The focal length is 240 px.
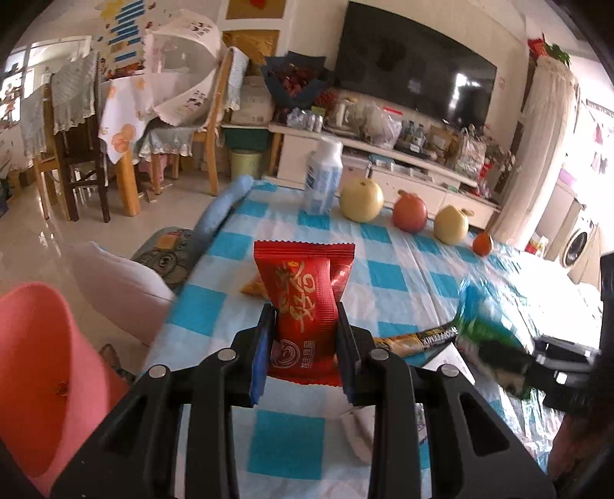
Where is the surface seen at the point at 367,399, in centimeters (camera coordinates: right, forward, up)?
(2.0, 6.2, -4.7)

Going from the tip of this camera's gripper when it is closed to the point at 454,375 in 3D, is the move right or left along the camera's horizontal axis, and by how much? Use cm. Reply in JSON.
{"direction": "right", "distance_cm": 5.0}

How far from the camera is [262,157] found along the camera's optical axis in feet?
4.596

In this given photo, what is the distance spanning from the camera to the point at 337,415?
0.155 m

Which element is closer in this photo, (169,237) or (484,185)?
(169,237)

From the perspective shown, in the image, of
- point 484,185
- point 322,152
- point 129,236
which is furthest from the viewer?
point 484,185

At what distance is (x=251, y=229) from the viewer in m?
0.344

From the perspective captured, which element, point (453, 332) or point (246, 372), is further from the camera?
point (453, 332)

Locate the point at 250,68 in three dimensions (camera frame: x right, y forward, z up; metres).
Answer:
(-0.354, 1.187, 1.208)

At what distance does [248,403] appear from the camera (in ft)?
0.202

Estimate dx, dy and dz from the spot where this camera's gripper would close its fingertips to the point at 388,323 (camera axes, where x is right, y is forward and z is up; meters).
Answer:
(0.095, 0.113, -0.047)

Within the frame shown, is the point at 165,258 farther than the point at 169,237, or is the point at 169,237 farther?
the point at 169,237

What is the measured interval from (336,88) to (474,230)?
1.469 m

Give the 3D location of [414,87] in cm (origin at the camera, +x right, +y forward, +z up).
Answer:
(73.8, 116.1, 108.3)

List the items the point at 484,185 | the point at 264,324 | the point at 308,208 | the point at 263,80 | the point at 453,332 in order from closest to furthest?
the point at 264,324 → the point at 453,332 → the point at 308,208 → the point at 263,80 → the point at 484,185

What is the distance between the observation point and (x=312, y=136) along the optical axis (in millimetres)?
1204

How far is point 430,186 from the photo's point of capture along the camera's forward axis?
132.6 cm

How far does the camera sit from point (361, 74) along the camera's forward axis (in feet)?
3.813

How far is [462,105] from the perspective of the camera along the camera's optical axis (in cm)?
116.3

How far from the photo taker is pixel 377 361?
0.069 meters

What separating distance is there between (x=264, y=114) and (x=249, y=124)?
0.117 meters

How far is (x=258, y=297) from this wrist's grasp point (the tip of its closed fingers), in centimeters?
12.4

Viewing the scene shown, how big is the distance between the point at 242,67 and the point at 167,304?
139.0 centimetres

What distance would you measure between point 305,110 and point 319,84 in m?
0.185

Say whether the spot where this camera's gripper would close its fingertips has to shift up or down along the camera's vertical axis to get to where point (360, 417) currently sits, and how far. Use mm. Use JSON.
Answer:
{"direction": "down", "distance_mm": 80}

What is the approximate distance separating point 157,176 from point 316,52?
4.298 ft

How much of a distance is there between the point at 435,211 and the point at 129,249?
71.12 inches
